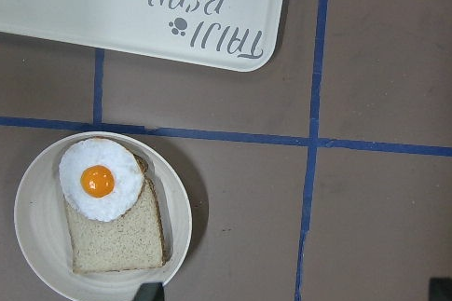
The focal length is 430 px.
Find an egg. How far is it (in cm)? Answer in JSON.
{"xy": [102, 179], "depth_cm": 47.1}
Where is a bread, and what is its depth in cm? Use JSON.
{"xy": [128, 242], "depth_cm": 49.2}
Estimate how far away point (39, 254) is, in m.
0.497
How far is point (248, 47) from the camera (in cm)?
47.8
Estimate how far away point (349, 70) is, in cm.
47.7
